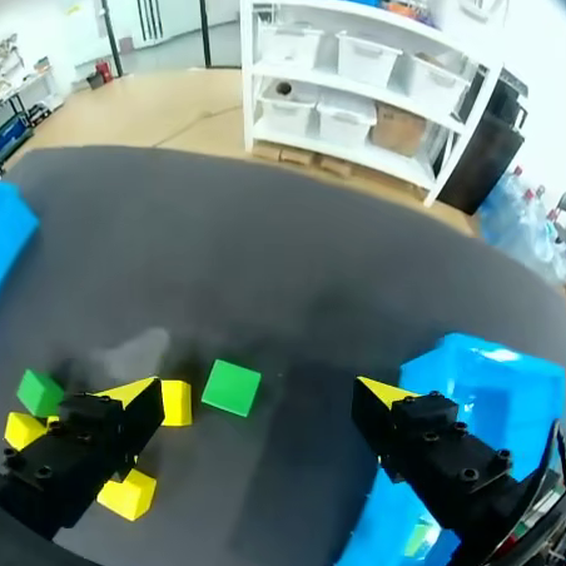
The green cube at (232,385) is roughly 31 mm across.
